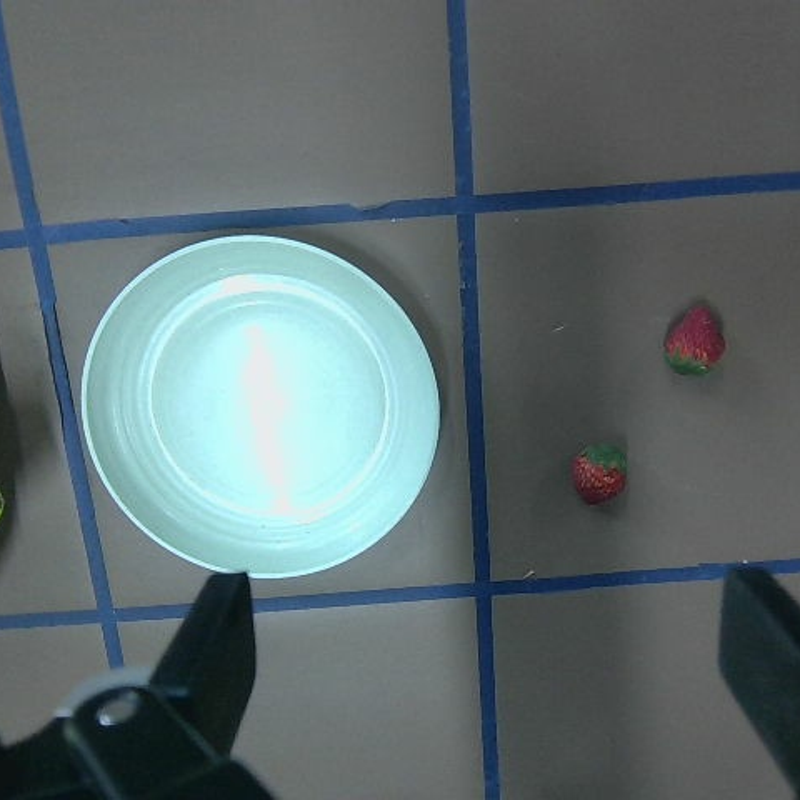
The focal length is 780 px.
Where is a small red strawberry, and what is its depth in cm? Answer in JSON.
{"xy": [600, 467], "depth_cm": 44.8}
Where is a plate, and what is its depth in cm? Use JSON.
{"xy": [259, 400], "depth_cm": 45.0}
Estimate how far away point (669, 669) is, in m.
0.514
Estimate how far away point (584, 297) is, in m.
0.446
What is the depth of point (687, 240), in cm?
43.9
